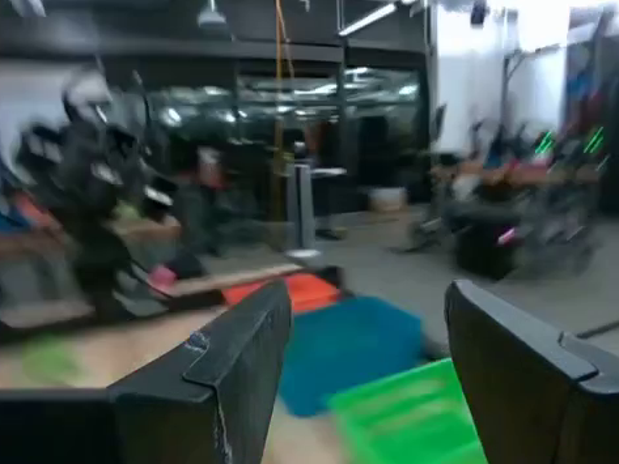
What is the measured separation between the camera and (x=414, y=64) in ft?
12.442

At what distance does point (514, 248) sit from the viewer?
3.240 m

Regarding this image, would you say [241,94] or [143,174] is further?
[241,94]

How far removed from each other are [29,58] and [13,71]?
0.115 m

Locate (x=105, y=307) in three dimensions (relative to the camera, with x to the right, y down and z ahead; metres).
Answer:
(-0.328, 0.122, 0.705)

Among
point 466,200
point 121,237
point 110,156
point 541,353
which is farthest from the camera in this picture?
point 466,200

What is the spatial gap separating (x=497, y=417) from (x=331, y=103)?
3.792 m

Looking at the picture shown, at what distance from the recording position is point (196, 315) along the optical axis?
0.728 meters

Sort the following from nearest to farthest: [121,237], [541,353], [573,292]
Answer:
[541,353], [121,237], [573,292]

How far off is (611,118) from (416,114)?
1545 millimetres

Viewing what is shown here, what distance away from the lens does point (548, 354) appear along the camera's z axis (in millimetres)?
66

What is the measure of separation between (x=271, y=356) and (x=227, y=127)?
11.242 ft

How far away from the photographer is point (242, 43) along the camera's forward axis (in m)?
3.331

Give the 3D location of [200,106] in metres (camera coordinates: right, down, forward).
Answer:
(-0.814, -0.948, 3.247)

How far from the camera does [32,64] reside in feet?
8.312

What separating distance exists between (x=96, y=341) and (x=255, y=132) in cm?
296.1

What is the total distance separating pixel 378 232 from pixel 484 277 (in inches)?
67.34

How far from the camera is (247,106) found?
340.3 cm

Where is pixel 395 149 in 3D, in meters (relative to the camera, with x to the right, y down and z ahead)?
(0.801, -0.764, 3.895)

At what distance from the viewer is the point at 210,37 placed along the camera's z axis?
322.0 centimetres

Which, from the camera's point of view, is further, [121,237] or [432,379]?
[121,237]

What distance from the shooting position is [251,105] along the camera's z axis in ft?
11.195

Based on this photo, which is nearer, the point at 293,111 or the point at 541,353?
the point at 541,353
